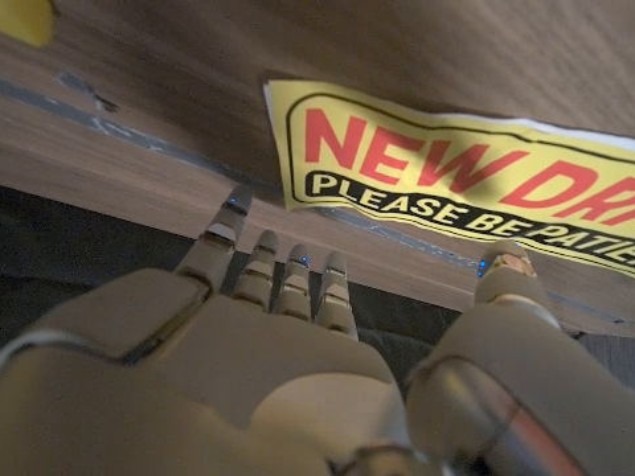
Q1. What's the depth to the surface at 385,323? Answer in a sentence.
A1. Relative to the camera, the surface at 385,323 sits at a depth of 0.538 m.

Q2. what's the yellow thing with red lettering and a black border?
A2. a printed warning-style sticker

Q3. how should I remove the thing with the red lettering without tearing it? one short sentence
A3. Pinch a loose edge gently and peel it back slowly at a low angle.

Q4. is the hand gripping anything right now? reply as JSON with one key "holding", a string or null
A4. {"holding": null}

